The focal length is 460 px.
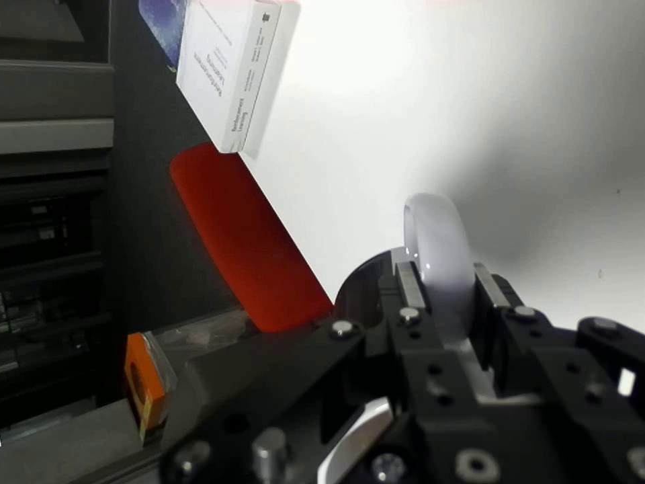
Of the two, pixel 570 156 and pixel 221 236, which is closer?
pixel 570 156

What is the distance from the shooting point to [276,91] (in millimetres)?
636

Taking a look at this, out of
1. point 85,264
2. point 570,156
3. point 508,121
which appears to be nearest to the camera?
point 570,156

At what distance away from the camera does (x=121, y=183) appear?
4.371 meters

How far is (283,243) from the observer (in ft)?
2.766

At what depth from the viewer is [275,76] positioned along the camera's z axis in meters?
0.626

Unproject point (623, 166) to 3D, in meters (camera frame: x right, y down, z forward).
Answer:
(0.205, -0.052, 0.302)

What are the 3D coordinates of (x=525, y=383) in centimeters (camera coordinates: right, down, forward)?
(4.8, 3.3, 10.5)

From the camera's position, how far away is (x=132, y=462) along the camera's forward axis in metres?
2.211

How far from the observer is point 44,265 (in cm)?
528.9

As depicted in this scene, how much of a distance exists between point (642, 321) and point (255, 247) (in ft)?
2.079

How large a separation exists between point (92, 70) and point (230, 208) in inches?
141.54

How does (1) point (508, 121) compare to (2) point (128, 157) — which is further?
(2) point (128, 157)

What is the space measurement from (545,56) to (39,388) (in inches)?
267.30

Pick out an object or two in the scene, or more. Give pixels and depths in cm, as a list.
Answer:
- held mug handle (445, 242): 15.5 cm

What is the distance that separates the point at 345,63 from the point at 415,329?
1.478 feet

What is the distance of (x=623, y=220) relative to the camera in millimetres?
308

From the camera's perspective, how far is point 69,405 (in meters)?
6.061
